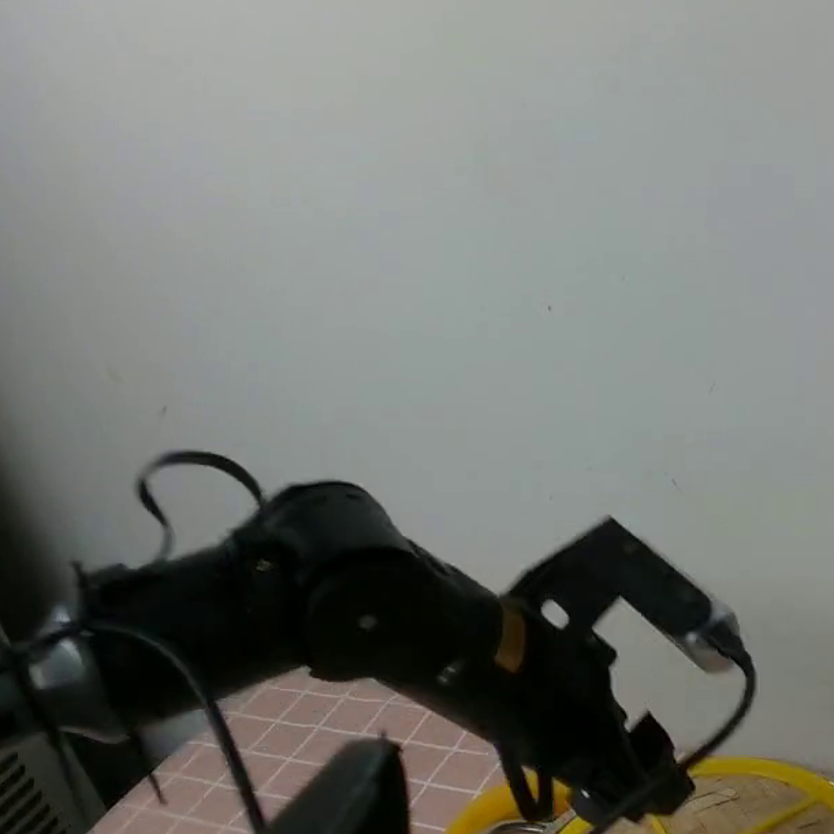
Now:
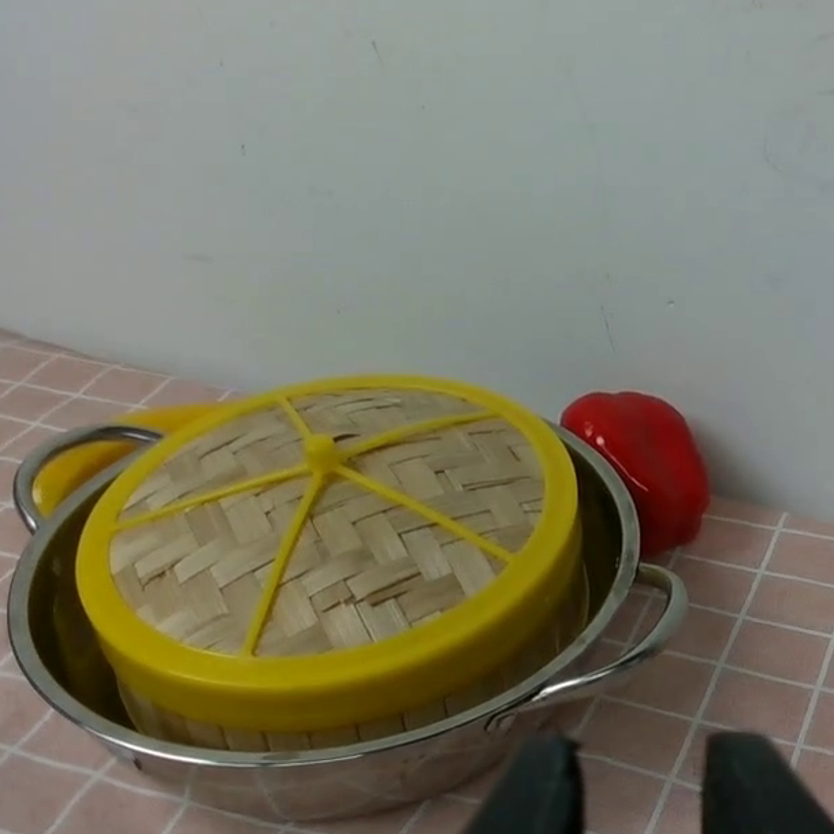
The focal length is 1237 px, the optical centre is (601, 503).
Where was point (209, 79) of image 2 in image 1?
[540, 514]
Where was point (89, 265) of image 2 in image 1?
hidden
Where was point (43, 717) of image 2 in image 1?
out of view
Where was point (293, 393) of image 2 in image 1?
hidden
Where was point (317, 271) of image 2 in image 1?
[640, 645]
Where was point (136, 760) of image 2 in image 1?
out of view
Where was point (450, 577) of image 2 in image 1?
out of view
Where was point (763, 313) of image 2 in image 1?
out of view
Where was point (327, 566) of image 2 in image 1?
out of view
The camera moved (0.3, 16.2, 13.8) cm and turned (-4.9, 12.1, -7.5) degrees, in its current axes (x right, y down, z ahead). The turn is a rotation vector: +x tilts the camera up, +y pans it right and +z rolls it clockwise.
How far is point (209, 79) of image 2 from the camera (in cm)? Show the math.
Same point in image 1: (540, 514)
Lens distortion: small
Corrected for the turn = (540, 514) rotated by (4.9, -12.1, 7.5) degrees = (277, 381)
Disparity in y = 381 - 79 = 302 px
Pixels from centre = 381 - 503 = -122 px
Depth = (focal length * move down - pixels from centre * move ahead) / disparity = (1237 * 16.2 - (-122) * 13.8) / 302 = (20039.4 - (-1683.6)) / 302 = 21723 / 302 = 71.9 cm
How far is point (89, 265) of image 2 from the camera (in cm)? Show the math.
Same point in image 1: hidden, so can't triangulate
Estimated depth ~ 85.6 cm
